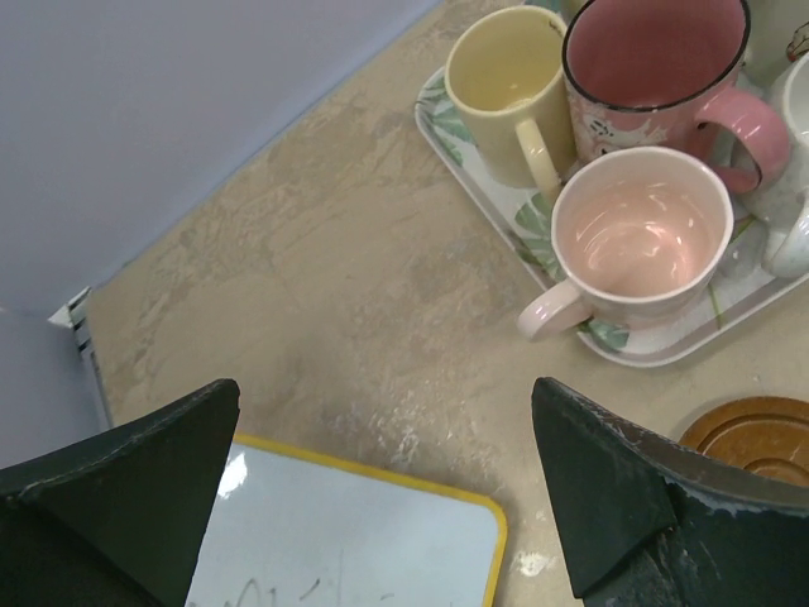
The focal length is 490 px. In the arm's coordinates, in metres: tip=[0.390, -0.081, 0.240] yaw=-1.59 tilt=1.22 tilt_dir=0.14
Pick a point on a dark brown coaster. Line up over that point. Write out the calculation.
Dark brown coaster: pixel (756, 435)
Spot straight below the gripper: (521, 446)
Error right in the image ~ 0.138 m
Error up in the image ~ 0.000 m
Image right, in the arm's axes = (cos(yaw), sin(yaw)) = (cos(-1.59), sin(-1.59)) = (-0.019, -1.000)
Image up, in the arm's axes = (-sin(yaw), cos(yaw)) = (1.000, -0.019)
Move = error right * image right + error up * image up = 0.138 * (-0.019, -1.000) + 0.000 * (1.000, -0.019) = (-0.003, -0.138) m
Goal = tip + move = (0.390, -0.081) + (-0.003, -0.138) = (0.387, -0.219) m
Length of the move = sqrt((-0.003)**2 + (-0.138)**2) = 0.138 m
Lined up before the move (within 0.02 m)? 0.138 >= 0.02, so no
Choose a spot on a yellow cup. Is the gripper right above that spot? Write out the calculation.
Yellow cup: pixel (503, 79)
Spot straight below the gripper: (521, 446)
Error right in the image ~ 0.020 m (measured parallel to the ground, though from here the point appears left of the landing spot)
Error up in the image ~ 0.254 m
Image right, in the arm's axes = (cos(yaw), sin(yaw)) = (cos(-1.59), sin(-1.59)) = (-0.019, -1.000)
Image up, in the arm's axes = (-sin(yaw), cos(yaw)) = (1.000, -0.019)
Move = error right * image right + error up * image up = 0.020 * (-0.019, -1.000) + 0.254 * (1.000, -0.019) = (0.254, -0.025) m
Goal = tip + move = (0.390, -0.081) + (0.254, -0.025) = (0.644, -0.106) m
Length of the move = sqrt(0.254**2 + (-0.025)**2) = 0.255 m
Lined up (within 0.02 m)? 0.255 >= 0.02, so no
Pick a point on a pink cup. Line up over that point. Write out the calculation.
Pink cup: pixel (652, 66)
Spot straight below the gripper: (521, 446)
Error right in the image ~ 0.114 m
Error up in the image ~ 0.216 m
Image right, in the arm's axes = (cos(yaw), sin(yaw)) = (cos(-1.59), sin(-1.59)) = (-0.019, -1.000)
Image up, in the arm's axes = (-sin(yaw), cos(yaw)) = (1.000, -0.019)
Move = error right * image right + error up * image up = 0.114 * (-0.019, -1.000) + 0.216 * (1.000, -0.019) = (0.214, -0.118) m
Goal = tip + move = (0.390, -0.081) + (0.214, -0.118) = (0.604, -0.199) m
Length of the move = sqrt(0.214**2 + (-0.118)**2) = 0.244 m
Lined up before the move (within 0.02 m)? 0.244 >= 0.02, so no
